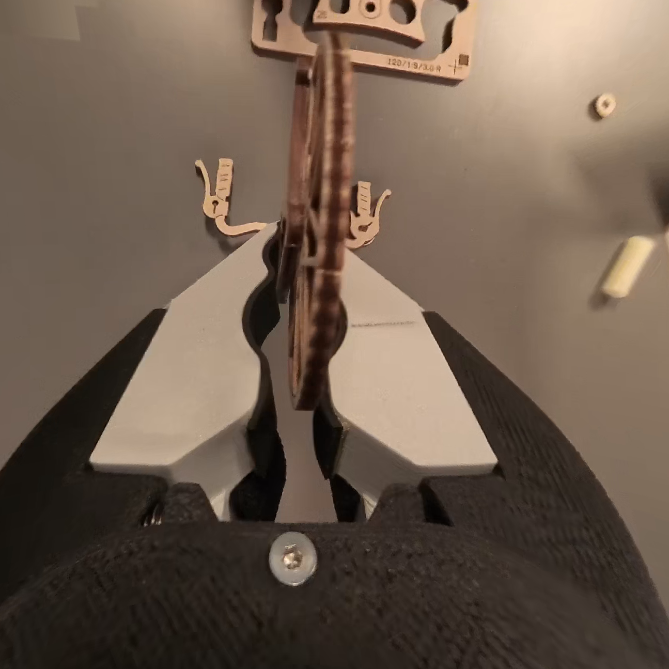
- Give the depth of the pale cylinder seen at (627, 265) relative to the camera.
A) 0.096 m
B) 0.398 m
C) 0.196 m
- C
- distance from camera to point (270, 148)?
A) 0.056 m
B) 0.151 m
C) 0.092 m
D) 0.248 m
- B
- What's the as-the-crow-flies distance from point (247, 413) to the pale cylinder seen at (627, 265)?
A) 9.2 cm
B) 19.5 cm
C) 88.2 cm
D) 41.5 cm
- B
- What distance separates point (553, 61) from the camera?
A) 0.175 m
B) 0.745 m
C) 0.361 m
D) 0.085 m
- A
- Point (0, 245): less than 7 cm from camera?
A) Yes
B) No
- B
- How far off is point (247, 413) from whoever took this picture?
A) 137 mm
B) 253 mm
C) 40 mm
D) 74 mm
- D
